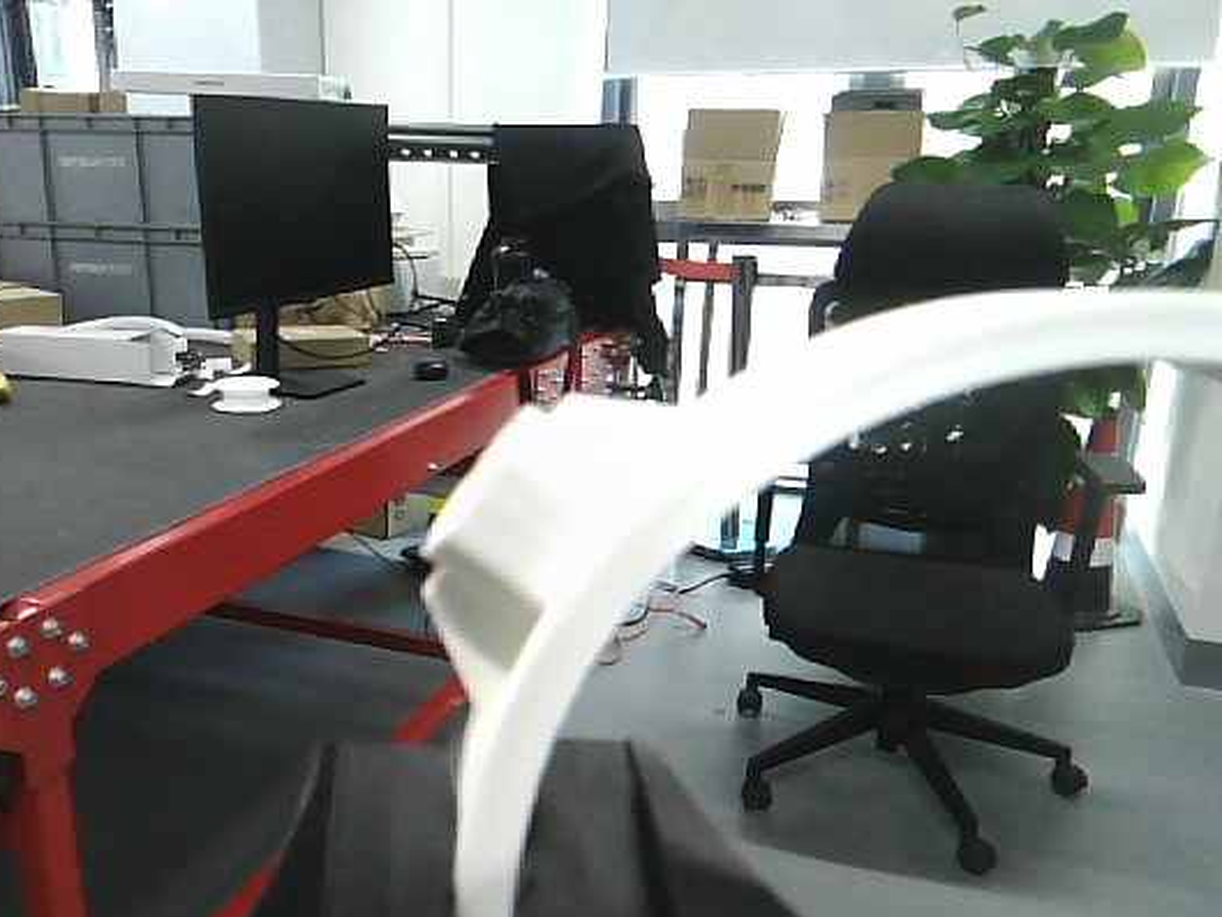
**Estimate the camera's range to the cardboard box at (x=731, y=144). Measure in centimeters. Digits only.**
295.9

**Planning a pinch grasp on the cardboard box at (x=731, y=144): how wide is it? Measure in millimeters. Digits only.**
229

